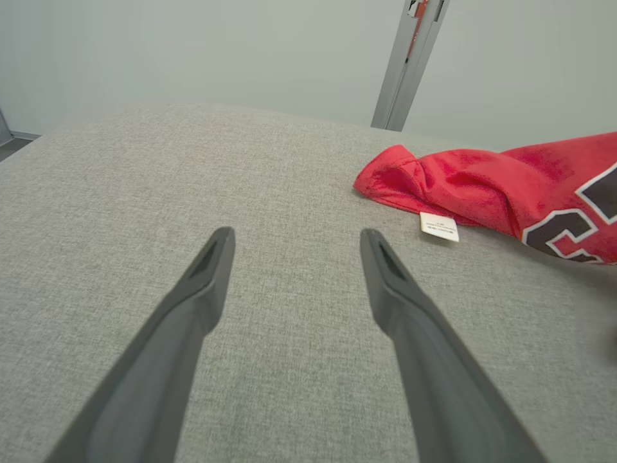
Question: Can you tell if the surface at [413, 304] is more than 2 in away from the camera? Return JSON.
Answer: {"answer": true}

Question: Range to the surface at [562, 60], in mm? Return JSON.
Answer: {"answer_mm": 594}

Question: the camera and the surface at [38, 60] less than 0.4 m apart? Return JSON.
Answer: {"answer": false}

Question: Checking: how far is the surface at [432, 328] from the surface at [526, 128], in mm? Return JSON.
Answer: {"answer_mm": 802}

